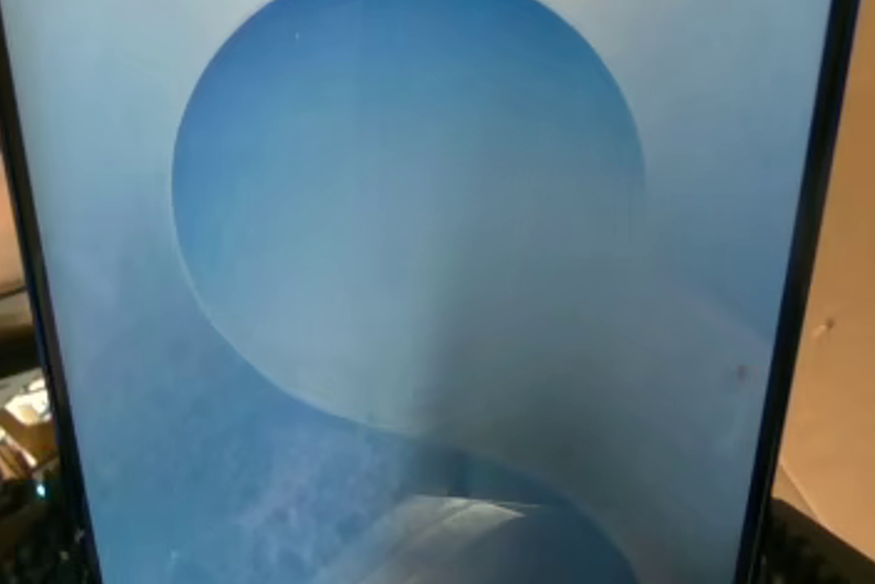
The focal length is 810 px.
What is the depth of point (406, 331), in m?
0.08
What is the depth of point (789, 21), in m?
0.07
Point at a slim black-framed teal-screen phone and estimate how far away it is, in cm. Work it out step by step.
Position in the image: (421, 48)
Edge pixels: (26, 255), (811, 255)
Size in the image = 811 - 26 = 785 px
Actual size ≈ 7.3 cm
Distance = focal length * actual size / size in the image = 810 * 7.3 / 785 = 7.5 cm
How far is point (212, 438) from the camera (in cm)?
8.0
